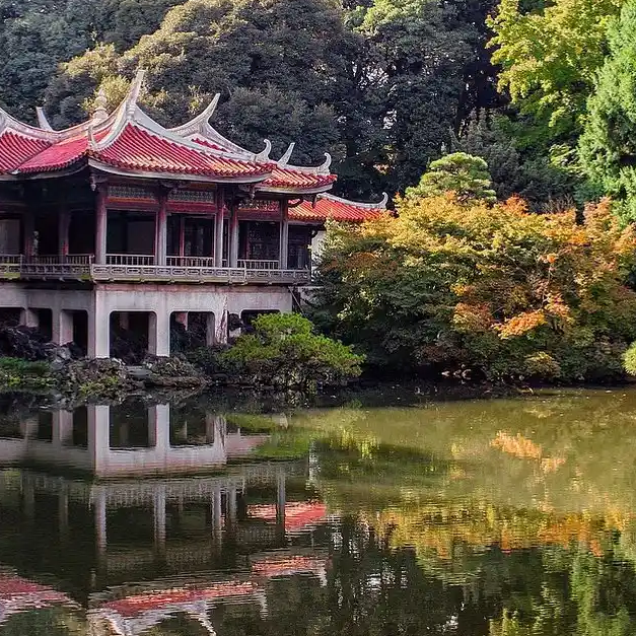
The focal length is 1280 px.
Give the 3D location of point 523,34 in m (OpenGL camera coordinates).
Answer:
(6.16, 8.47, -38.29)

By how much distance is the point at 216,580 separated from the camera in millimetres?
10342

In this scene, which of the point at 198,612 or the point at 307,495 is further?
the point at 307,495

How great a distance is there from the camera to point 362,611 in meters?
9.59

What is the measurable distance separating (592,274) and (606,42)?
1175 centimetres

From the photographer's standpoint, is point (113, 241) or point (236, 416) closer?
point (236, 416)

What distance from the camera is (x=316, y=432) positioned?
19.0 m

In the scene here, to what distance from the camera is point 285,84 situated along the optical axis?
40.5 m

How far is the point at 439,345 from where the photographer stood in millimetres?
27171

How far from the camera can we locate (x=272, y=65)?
40.5 metres

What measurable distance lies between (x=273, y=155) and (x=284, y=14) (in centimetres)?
472

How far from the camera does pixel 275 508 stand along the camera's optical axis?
13319mm

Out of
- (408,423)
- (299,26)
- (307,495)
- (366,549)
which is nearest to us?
(366,549)

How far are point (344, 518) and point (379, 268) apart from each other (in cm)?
1521

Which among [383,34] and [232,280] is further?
[383,34]

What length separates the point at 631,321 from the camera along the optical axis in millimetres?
28297

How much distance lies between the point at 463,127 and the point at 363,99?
4.13 meters

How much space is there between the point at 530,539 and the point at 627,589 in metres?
1.70

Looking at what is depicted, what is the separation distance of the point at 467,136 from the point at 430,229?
12.0 meters

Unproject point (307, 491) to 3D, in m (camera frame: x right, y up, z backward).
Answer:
(-0.11, -1.93, -14.24)

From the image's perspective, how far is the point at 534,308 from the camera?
27.3 meters

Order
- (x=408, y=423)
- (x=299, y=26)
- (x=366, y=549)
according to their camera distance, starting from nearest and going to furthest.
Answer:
(x=366, y=549) < (x=408, y=423) < (x=299, y=26)

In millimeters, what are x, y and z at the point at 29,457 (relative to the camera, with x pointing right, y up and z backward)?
(-3644, -1771, -16186)
